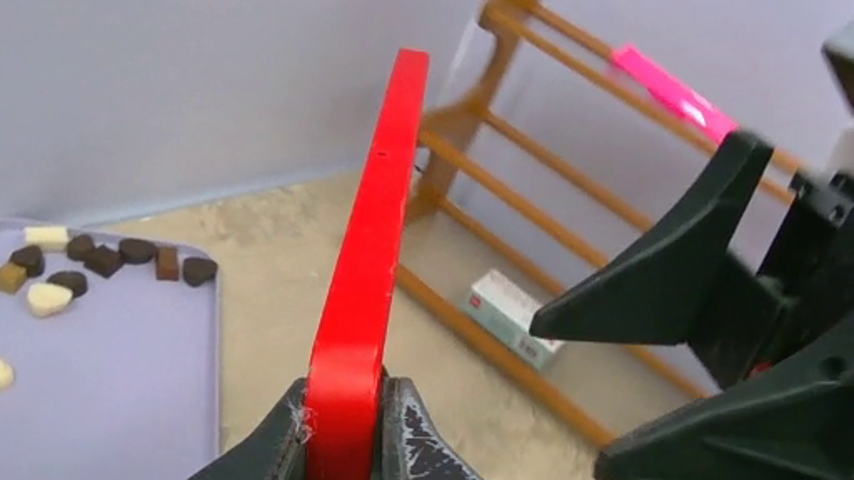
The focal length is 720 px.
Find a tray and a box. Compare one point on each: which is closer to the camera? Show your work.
Tray: at (94, 435), depth ≈ 54.2 cm
Box: at (502, 307), depth ≈ 76.2 cm
Comparison: 54.2 < 76.2
Answer: tray
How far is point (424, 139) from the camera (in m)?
0.759
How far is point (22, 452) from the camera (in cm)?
51.2
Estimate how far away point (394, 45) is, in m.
0.868
